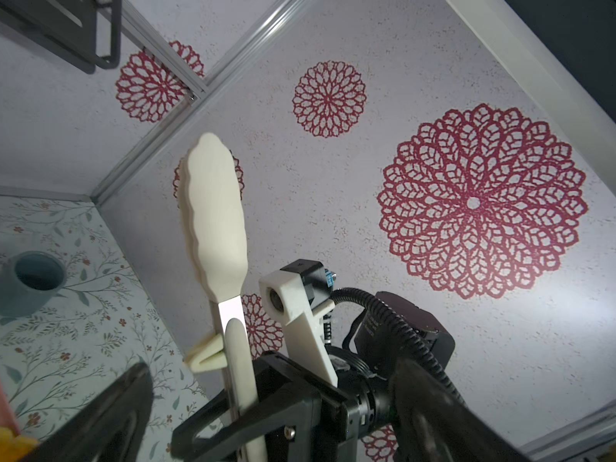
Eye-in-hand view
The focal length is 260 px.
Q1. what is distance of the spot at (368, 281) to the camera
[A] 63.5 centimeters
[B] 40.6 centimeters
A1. [A]

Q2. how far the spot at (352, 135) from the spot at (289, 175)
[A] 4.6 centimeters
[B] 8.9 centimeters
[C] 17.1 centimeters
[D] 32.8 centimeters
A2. [C]

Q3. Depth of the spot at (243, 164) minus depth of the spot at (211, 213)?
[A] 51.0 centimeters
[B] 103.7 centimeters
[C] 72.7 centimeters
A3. [A]

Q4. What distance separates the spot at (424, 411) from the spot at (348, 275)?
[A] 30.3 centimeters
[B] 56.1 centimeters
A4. [B]

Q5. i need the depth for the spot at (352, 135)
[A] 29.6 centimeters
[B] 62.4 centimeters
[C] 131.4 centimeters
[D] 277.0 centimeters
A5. [B]

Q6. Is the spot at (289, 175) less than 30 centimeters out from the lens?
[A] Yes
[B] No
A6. [B]

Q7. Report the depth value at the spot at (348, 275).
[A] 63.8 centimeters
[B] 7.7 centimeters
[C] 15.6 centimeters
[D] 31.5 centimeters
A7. [A]

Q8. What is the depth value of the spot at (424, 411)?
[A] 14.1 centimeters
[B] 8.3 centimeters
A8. [B]

